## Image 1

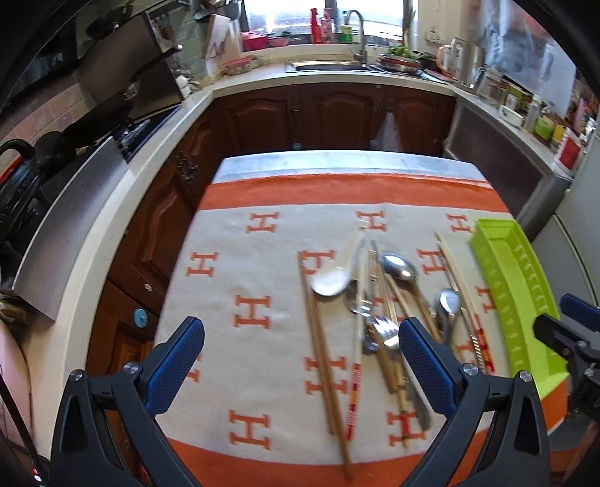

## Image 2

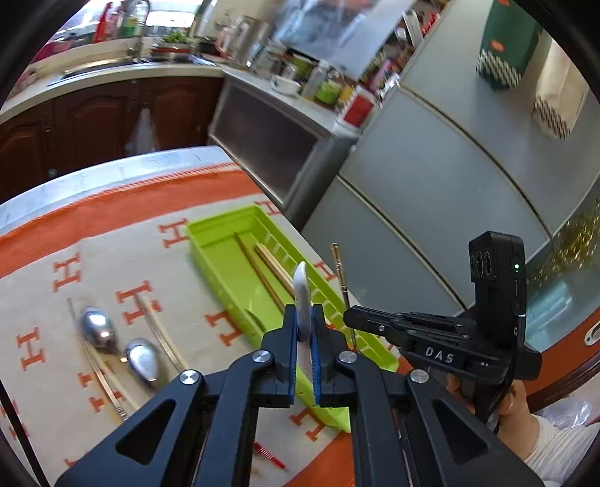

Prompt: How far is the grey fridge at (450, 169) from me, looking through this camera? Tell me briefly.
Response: The depth is 17.3 inches.

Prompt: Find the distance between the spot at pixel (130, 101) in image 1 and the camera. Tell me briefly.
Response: About 16.2 inches from the camera.

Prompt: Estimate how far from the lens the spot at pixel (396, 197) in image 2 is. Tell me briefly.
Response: 22.1 inches from the camera.

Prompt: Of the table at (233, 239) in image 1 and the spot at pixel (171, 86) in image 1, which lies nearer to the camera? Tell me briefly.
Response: It looks like the table at (233, 239) in image 1 is nearer.

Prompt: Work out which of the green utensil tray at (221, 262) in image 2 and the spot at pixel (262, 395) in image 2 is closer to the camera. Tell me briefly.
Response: Pretty sure it's the spot at pixel (262, 395) in image 2.

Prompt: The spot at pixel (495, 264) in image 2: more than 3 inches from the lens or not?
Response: Yes.

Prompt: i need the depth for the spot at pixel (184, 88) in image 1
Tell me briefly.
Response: It's 25.3 inches away.

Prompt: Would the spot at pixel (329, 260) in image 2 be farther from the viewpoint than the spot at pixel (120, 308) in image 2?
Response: Yes.

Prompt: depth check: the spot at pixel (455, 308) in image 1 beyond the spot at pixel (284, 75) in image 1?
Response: No.

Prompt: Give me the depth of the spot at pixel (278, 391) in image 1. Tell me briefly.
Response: I'd estimate 8.7 inches.

